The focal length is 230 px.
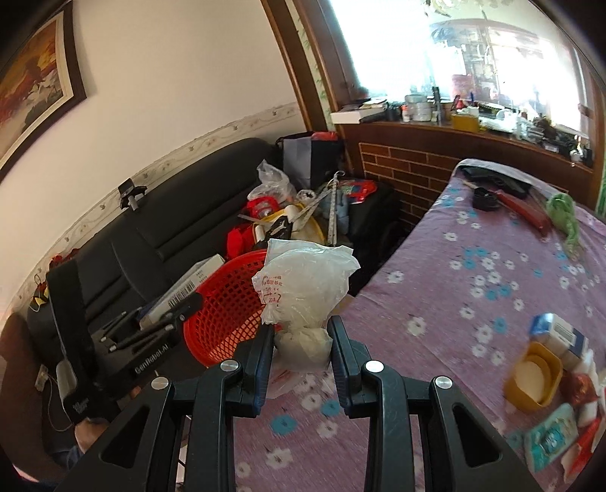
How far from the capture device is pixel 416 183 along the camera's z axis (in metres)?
0.864

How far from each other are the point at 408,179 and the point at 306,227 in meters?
0.509

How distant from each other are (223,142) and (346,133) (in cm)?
70.6

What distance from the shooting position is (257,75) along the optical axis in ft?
3.605

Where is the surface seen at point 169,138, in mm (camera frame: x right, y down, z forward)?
(-711, -680, 1007)

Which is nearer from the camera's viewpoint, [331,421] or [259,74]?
[331,421]

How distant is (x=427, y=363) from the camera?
0.204 m

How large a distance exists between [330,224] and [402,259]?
1.863 ft

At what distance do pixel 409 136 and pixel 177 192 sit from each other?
1059 millimetres

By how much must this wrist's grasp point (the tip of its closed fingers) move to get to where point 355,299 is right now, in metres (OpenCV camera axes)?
(0.077, 0.015, 0.178)

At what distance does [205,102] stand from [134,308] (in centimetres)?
116.8

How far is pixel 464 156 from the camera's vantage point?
1.965 feet

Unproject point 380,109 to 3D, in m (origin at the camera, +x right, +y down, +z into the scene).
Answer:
(0.358, -0.670, 0.817)

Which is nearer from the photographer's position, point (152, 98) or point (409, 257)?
point (409, 257)

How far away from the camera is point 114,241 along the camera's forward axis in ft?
2.736

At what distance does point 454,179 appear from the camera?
465 mm

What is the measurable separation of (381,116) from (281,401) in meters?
1.060

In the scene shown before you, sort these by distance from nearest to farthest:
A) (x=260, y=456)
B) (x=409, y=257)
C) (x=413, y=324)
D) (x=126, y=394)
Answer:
(x=126, y=394) < (x=260, y=456) < (x=413, y=324) < (x=409, y=257)

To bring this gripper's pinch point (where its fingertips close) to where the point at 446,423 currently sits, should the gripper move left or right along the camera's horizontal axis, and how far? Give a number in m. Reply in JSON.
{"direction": "right", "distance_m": 0.043}

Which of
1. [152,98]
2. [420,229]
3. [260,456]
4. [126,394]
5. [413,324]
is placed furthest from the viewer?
[152,98]

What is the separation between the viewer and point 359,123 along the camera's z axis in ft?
2.818

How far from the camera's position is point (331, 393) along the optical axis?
212 mm

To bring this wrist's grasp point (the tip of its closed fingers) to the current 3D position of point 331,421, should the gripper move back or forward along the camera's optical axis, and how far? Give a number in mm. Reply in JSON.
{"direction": "forward", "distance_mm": 61}

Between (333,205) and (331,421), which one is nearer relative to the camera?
(331,421)

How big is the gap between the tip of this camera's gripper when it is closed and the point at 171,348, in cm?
10.6

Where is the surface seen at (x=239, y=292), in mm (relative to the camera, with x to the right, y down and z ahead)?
(-104, 55, 400)

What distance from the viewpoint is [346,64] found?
87.7 cm
